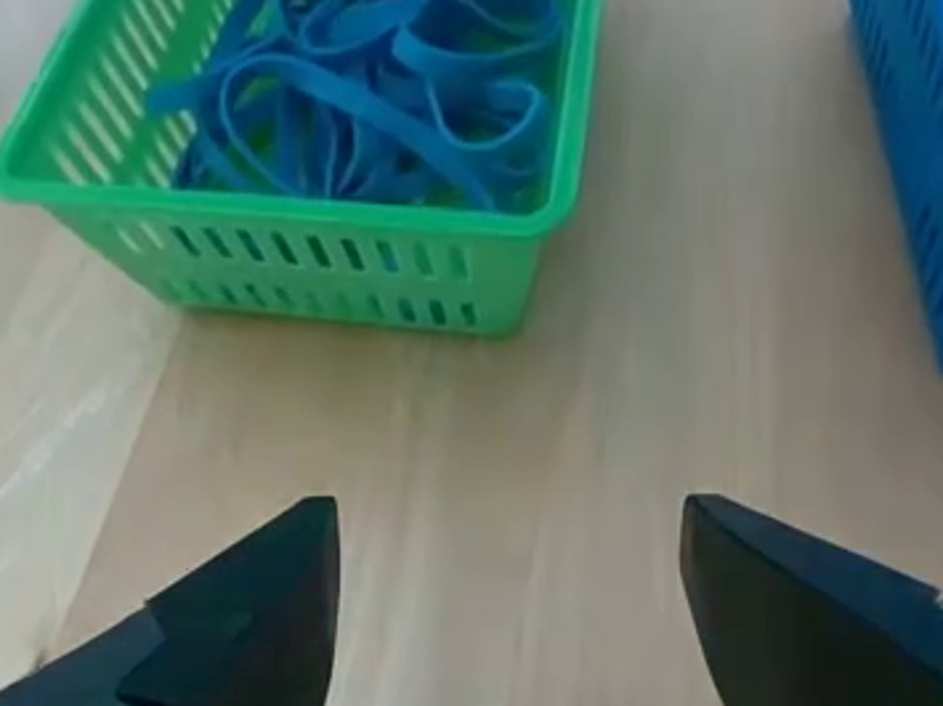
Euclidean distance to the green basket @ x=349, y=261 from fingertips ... 0.08 m
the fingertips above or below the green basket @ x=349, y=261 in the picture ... below
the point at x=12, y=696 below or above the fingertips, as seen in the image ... below
